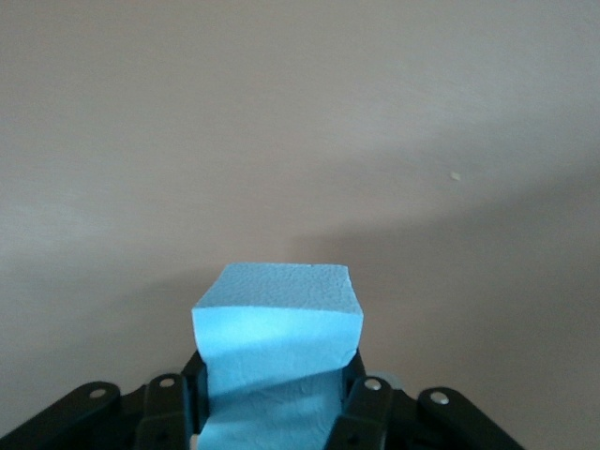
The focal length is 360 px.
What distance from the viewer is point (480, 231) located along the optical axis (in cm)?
29.5

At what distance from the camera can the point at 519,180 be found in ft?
0.968

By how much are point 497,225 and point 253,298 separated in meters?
0.242

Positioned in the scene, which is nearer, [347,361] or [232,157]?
[347,361]

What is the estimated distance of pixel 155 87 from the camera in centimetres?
25.8

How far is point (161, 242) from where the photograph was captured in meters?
0.267

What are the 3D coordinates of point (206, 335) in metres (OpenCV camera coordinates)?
(-0.034, 0.038, 0.128)

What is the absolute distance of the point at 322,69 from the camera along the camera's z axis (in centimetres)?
27.0

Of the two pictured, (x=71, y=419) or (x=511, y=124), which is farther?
(x=511, y=124)

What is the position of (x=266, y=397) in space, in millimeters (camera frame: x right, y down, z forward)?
(-13, 61, 132)

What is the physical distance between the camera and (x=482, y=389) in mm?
307

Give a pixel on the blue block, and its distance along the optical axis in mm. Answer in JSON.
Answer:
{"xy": [277, 361], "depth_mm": 130}

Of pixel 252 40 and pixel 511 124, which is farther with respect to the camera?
pixel 511 124

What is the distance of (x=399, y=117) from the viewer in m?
0.279

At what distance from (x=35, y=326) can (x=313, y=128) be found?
0.250 meters

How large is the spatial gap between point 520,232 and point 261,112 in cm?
23.1

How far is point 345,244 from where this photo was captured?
11.15 inches

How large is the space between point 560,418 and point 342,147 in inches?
11.99
